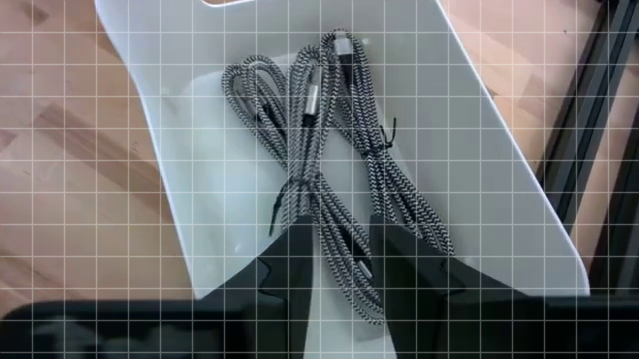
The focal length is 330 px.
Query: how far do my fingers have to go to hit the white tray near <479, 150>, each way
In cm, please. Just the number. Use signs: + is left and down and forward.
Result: -6.1, -1.7, 4.3
